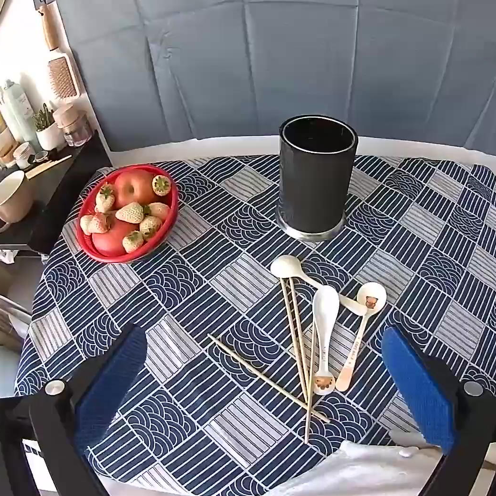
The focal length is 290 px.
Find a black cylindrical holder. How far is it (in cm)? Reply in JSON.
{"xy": [314, 206], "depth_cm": 40.7}
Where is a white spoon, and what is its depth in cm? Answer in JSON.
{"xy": [372, 294], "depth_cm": 38.5}
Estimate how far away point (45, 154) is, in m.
0.534
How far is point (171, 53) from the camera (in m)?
0.463
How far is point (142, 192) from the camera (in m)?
0.410
